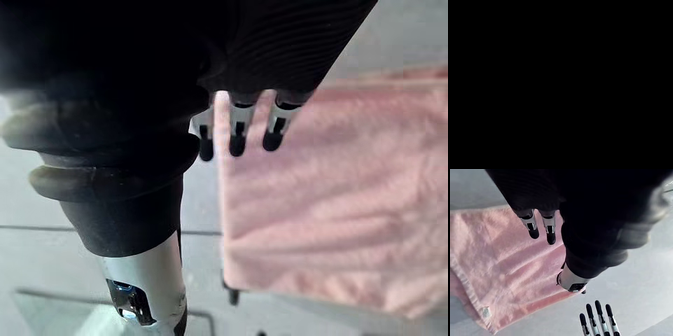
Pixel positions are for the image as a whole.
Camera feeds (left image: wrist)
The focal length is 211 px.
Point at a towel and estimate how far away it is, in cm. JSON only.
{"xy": [336, 203], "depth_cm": 25.6}
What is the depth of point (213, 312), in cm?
46.7
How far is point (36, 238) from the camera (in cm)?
51.9
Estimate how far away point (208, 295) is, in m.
0.451
